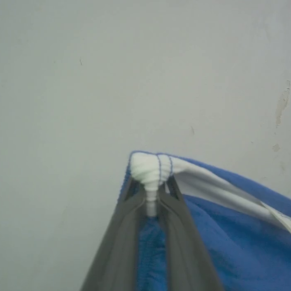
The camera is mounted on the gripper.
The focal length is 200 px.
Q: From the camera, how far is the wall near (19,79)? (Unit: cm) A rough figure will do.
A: approximately 28 cm
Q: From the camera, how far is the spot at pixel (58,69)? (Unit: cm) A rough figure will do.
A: approximately 29 cm
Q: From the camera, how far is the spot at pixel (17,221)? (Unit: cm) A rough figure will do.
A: approximately 30 cm
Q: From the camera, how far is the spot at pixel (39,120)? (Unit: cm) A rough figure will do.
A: approximately 29 cm
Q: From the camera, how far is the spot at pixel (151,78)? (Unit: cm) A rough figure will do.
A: approximately 32 cm
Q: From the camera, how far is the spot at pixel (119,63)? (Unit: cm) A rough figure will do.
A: approximately 31 cm
